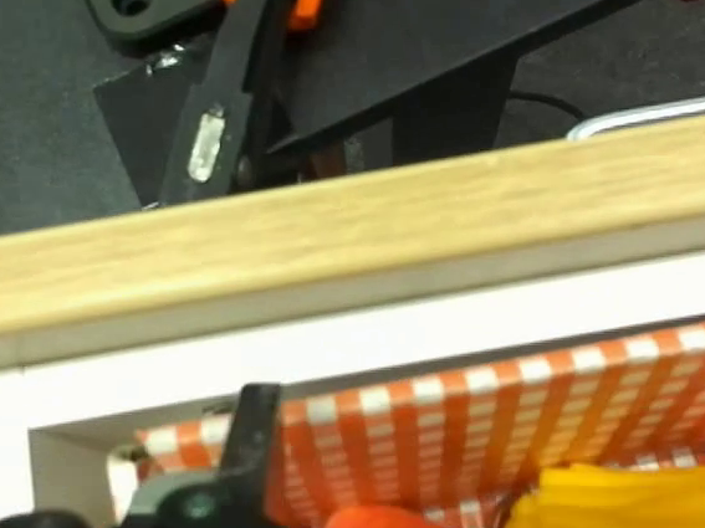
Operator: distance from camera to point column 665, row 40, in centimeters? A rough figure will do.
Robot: I'd estimate 107 cm.
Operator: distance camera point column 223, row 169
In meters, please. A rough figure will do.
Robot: Roughly 0.22 m from the viewpoint.
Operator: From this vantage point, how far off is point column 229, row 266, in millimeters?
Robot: The depth is 159 mm.
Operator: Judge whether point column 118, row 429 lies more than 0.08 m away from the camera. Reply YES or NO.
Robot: YES
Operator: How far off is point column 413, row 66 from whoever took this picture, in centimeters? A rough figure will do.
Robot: Approximately 28 cm.
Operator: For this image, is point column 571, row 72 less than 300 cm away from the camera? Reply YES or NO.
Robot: YES
